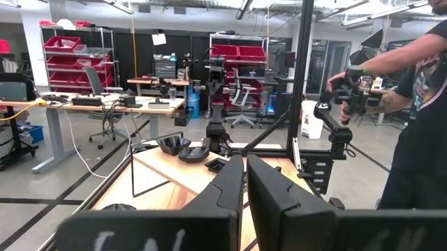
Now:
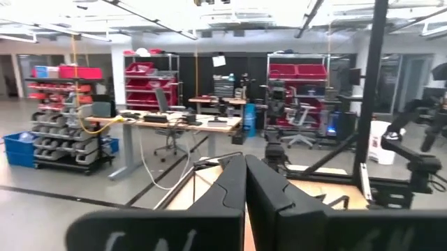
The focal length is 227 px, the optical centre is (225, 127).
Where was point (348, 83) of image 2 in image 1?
[284, 65]
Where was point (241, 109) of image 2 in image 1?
[184, 91]
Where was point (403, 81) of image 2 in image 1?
[329, 65]
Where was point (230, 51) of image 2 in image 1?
[170, 29]
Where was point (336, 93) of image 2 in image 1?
[274, 75]
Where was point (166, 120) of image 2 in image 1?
[100, 103]
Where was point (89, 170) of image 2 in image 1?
[3, 164]
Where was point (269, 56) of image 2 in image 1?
[211, 36]
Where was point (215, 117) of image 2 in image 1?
[156, 99]
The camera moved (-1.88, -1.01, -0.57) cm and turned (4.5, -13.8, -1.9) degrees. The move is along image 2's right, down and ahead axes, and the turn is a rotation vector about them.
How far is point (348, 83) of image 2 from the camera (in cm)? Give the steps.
Same point in image 1: (284, 65)
Lens distortion: small
Without the rotation = (284, 65) rotated by (-4.5, 13.8, 1.9) degrees = (348, 82)
Parallax in y = 82 − 83 = -1 px, too small to triangulate
Estimated depth ≈ 444.5 cm
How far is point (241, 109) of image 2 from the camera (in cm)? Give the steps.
Same point in image 1: (184, 91)
Lens distortion: small
Without the rotation = (184, 91) rotated by (-4.5, 13.8, 1.9) degrees = (240, 109)
Parallax in x = 240 − 241 = -1 px, too small to triangulate
Estimated depth ≈ 471.7 cm
